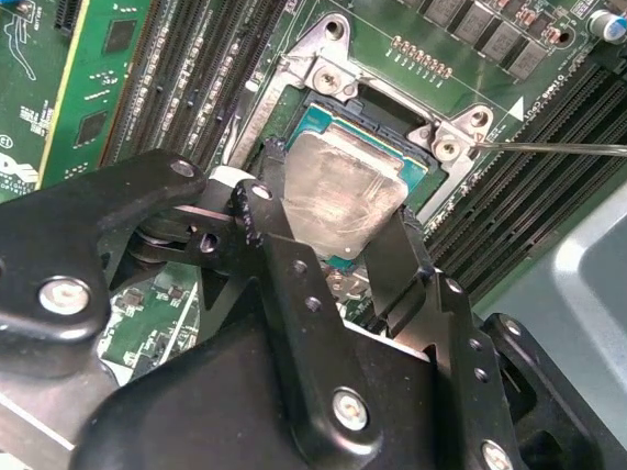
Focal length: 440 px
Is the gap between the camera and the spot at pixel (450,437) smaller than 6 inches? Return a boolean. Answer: True
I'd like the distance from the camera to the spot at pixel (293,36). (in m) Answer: 0.129 meters.
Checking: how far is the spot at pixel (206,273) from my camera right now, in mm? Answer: 108 millimeters.
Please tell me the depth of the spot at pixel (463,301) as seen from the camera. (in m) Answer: 0.114 meters.
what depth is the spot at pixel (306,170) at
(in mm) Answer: 140 millimeters.
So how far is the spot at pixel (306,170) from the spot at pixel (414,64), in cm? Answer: 4.7 centimeters.
